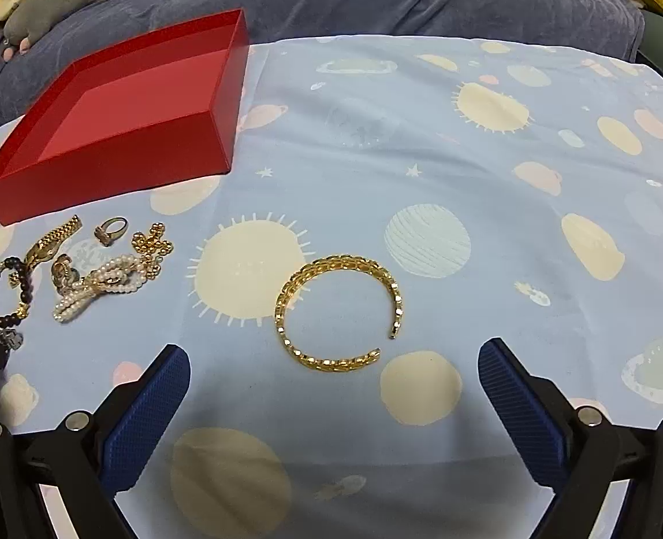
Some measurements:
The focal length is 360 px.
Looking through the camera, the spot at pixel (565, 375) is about 135 mm away.
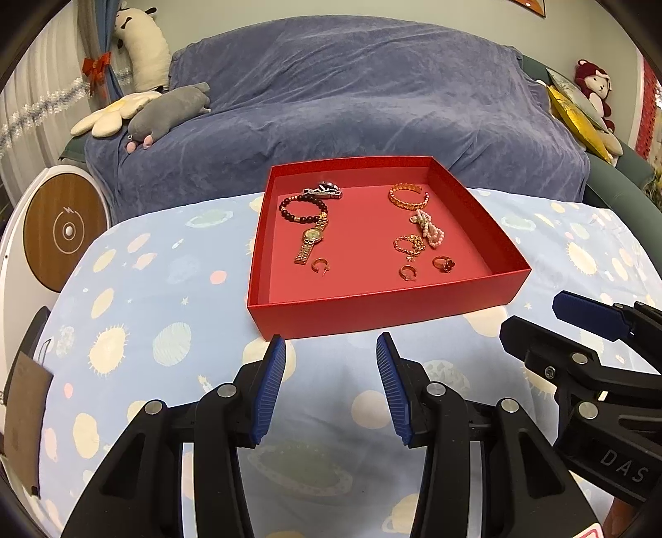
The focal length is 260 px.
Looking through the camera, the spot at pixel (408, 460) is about 136 mm away.
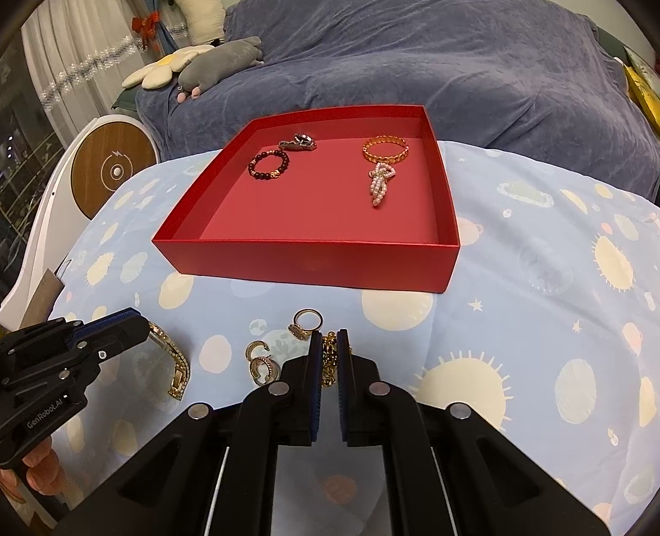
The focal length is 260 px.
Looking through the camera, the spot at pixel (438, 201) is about 200 mm away.
